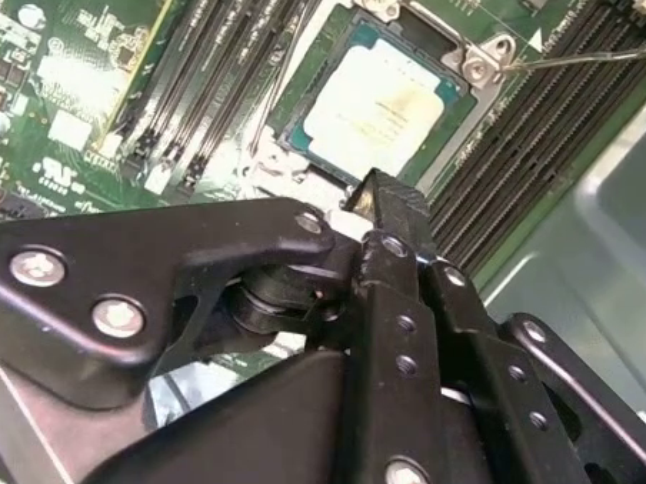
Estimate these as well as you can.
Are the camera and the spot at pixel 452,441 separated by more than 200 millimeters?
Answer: No.
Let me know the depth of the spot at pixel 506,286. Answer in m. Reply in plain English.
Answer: The camera is separated from the spot at pixel 506,286 by 0.251 meters.
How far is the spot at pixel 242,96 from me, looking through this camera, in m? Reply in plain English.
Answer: The camera is separated from the spot at pixel 242,96 by 0.216 meters.
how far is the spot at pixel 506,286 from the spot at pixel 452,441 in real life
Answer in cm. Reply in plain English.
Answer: Taking depth into account, the spot at pixel 452,441 and the spot at pixel 506,286 are 17.9 centimeters apart.
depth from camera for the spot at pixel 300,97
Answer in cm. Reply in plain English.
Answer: The spot at pixel 300,97 appears at a camera distance of 21.6 centimeters.
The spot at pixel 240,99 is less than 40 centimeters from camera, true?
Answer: Yes.
